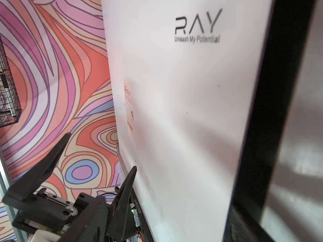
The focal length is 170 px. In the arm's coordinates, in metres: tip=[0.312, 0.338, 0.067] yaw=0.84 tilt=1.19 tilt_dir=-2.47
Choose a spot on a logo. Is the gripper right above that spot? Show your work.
Logo: pixel (197, 22)
Spot straight below the gripper: (208, 187)
Error right in the picture ~ -0.011 m
Error up in the picture ~ 0.088 m
Picture right, in the arm's axes = (cos(yaw), sin(yaw)) = (cos(0.84), sin(0.84)) = (0.667, 0.745)
Picture up, in the arm's axes = (-sin(yaw), cos(yaw)) = (-0.745, 0.667)
Move = error right * picture right + error up * picture up = -0.011 * (0.667, 0.745) + 0.088 * (-0.745, 0.667) = (-0.073, 0.051) m
Target = tip + move = (0.312, 0.338) + (-0.073, 0.051) = (0.239, 0.389) m
Distance to move = sqrt((-0.073)**2 + 0.051**2) = 0.089 m
Lined up (within 0.02 m)? 0.089 >= 0.02, so no
